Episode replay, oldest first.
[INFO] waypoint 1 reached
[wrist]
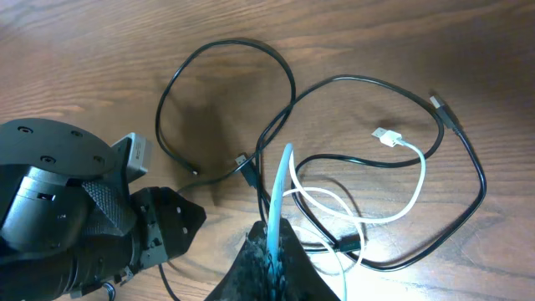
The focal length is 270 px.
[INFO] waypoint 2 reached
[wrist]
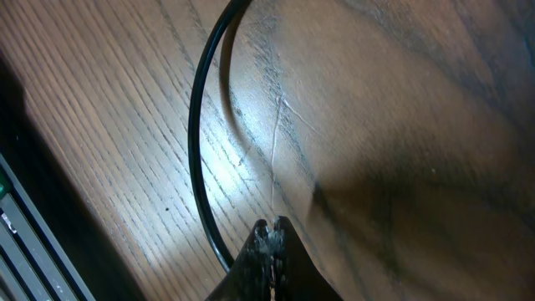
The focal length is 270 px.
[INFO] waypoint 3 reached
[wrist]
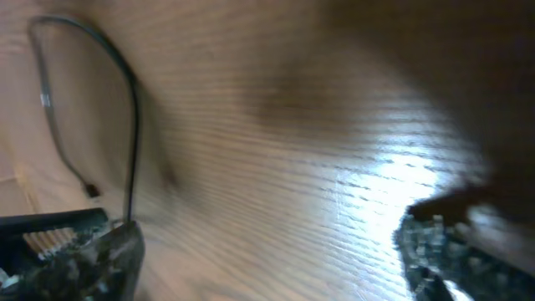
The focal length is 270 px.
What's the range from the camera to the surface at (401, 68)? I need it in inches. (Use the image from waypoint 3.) 3.1
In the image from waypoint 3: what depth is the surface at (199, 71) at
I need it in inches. 5.3
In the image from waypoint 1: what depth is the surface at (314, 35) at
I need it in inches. 12.4
